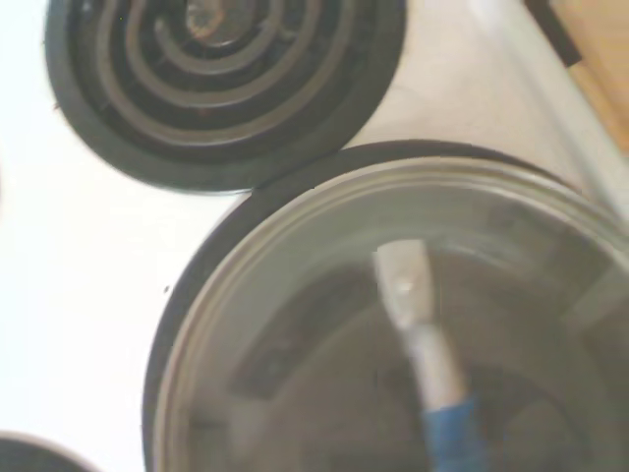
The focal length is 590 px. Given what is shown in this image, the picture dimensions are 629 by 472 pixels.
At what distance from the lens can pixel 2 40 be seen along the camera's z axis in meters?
0.300

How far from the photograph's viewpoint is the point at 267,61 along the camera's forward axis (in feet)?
0.939

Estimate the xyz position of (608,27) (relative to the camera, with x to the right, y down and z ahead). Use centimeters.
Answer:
(13.9, -10.3, 28.9)

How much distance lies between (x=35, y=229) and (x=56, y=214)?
12 millimetres

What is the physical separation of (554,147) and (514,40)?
56mm

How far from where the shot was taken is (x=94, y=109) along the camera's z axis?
28.8cm

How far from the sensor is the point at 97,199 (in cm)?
28.4

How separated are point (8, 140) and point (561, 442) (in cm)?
28.2

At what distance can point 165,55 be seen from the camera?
0.289 m

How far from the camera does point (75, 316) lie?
0.903 ft

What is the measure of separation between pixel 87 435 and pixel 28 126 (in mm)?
150

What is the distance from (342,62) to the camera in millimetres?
286

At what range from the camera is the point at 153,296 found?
27.6 cm

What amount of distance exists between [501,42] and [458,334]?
0.149m

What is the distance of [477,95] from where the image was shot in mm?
285

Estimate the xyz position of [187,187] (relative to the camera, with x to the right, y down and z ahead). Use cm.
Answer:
(-6.4, -2.5, 28.0)

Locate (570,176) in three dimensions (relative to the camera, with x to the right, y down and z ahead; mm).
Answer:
(115, -29, 276)

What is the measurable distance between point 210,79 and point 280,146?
48 millimetres
